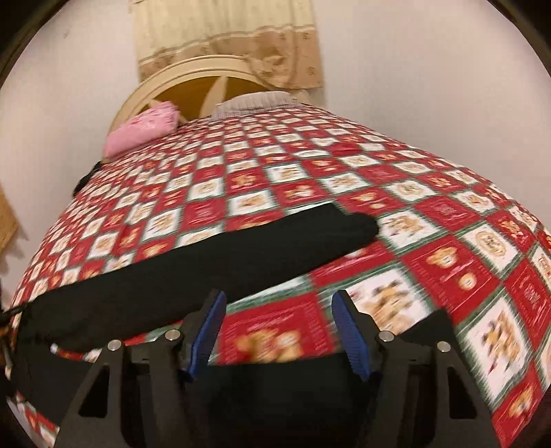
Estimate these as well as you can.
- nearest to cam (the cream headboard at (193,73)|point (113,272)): Point (113,272)
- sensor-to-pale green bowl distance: No pale green bowl in view
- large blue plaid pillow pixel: Not in frame
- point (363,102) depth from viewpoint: 1582 millimetres
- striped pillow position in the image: (254,102)
